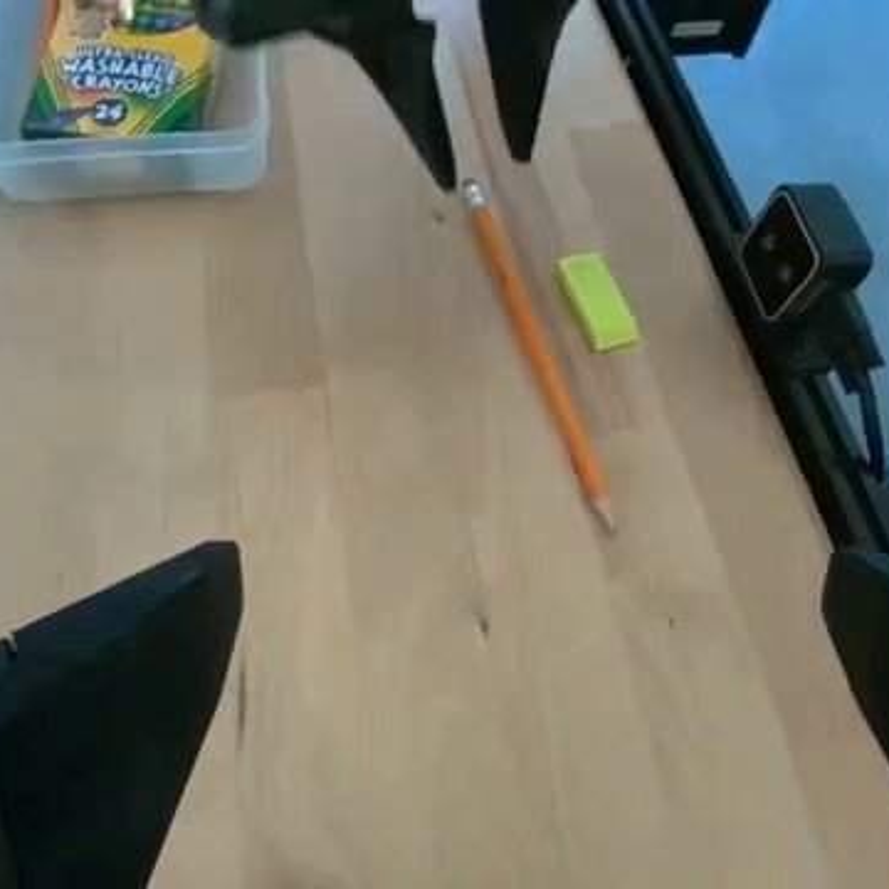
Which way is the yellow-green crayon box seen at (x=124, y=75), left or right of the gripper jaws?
Left.

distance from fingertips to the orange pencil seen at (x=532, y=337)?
25.1 cm.

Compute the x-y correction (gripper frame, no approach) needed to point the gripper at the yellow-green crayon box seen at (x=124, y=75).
16.4 cm to the left, then 9.4 cm up.

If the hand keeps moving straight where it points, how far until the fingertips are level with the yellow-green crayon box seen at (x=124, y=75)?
30.3 cm.

